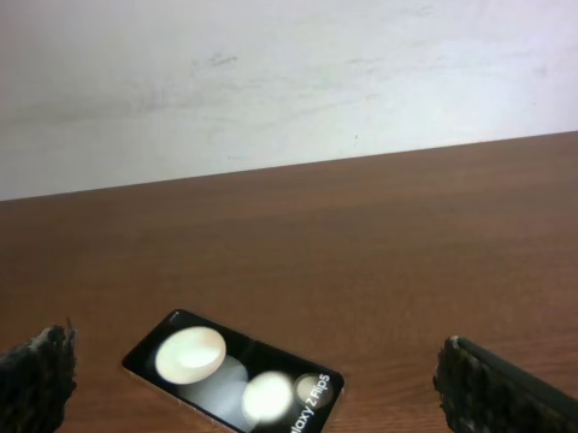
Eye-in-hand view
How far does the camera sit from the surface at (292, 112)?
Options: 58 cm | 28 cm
58 cm
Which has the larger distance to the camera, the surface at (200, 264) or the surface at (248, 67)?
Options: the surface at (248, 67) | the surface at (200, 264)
the surface at (248, 67)
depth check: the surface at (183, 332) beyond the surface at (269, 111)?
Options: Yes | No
No
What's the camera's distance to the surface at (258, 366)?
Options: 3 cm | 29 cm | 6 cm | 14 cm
29 cm
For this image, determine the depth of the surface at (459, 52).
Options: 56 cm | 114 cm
56 cm
